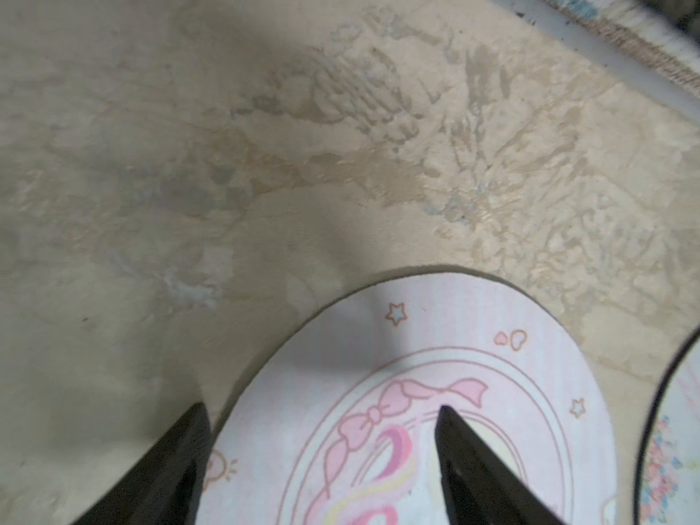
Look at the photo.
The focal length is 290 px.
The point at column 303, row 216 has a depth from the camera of 0.098 m.
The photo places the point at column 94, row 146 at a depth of 0.082 m.
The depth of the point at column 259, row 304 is 0.094 m.
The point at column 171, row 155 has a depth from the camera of 0.087 m.
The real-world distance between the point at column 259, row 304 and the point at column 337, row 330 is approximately 0.027 m.
